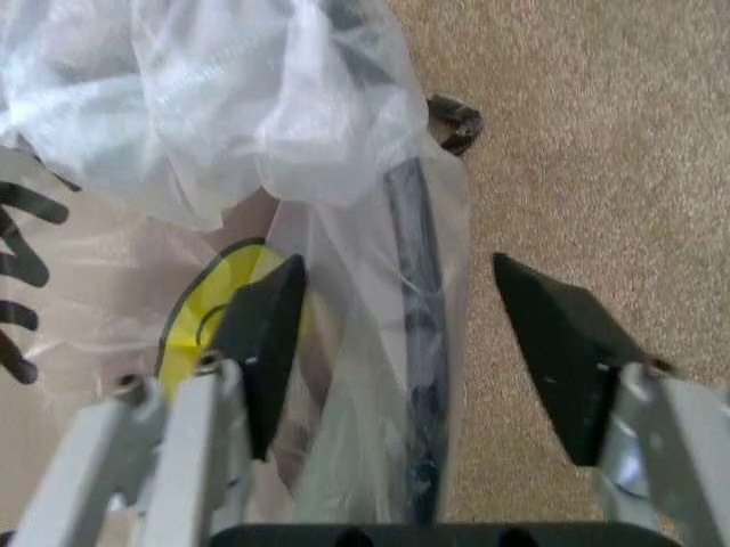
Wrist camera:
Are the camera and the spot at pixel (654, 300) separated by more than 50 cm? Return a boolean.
False
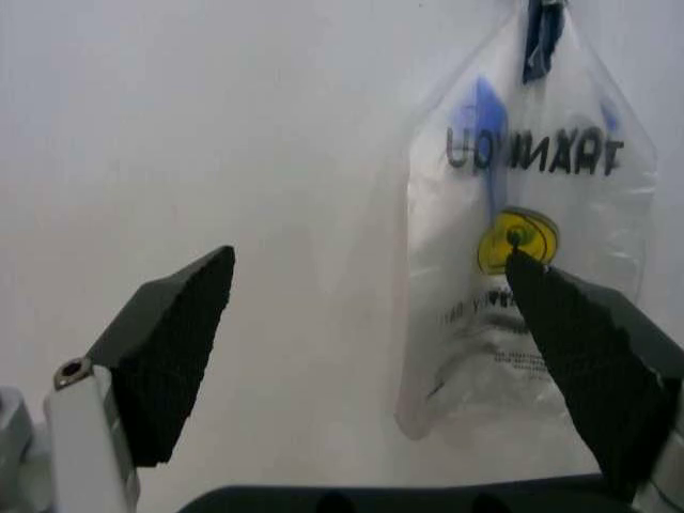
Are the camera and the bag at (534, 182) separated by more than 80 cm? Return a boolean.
False
